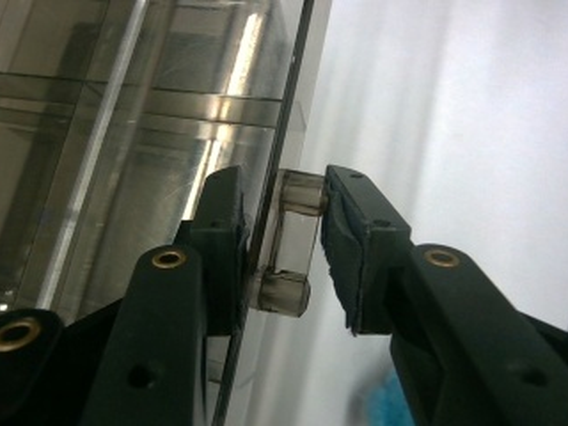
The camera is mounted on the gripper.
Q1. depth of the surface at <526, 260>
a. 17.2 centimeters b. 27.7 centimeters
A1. a

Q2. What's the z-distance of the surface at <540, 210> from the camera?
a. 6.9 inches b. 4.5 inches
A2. a

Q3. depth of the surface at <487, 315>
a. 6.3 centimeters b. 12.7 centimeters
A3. a

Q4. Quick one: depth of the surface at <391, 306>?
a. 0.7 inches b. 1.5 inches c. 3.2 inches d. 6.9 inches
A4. c

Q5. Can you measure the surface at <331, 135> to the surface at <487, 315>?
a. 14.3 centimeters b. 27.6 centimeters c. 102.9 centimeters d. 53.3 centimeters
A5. a

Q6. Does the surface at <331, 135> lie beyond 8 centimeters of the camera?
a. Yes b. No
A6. a

